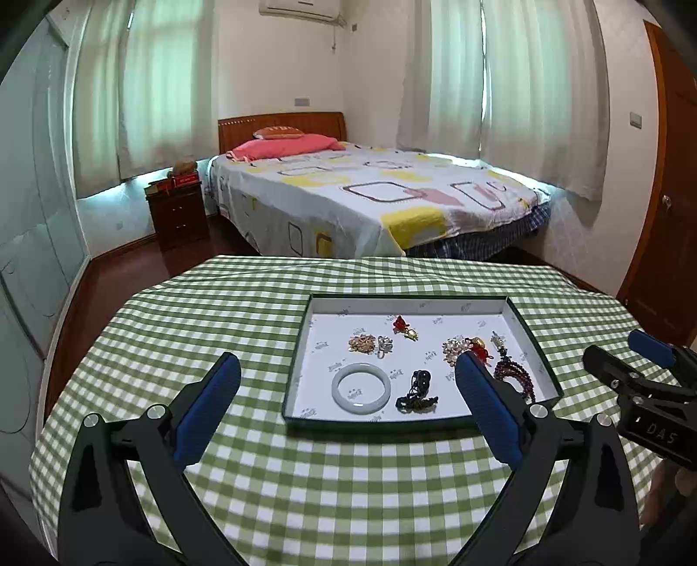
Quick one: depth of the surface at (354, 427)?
239 millimetres
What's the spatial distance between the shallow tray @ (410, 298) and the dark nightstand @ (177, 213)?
1985 millimetres
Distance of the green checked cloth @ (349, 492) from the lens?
195 millimetres
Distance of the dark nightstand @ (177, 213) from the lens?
1701 millimetres
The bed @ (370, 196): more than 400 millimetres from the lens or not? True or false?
True
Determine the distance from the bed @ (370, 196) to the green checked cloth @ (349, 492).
718 millimetres
